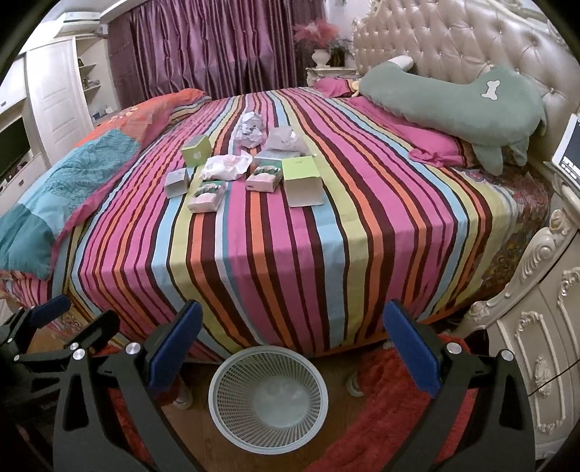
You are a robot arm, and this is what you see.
Operator: please estimate depth for the spot at pixel (302,118)
Report lengths in mm. Number only.
Robot: 712
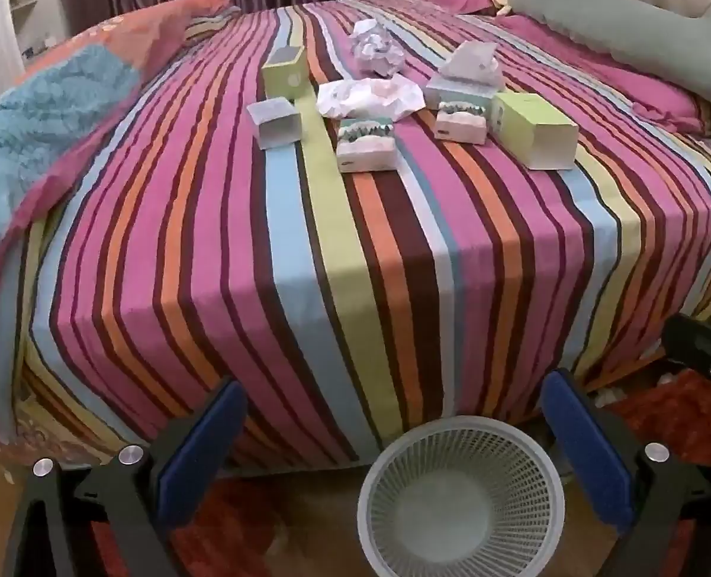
Operator: please estimate depth for the spot at pixel (527,188)
Report lengths in mm. Number only.
Robot: 288
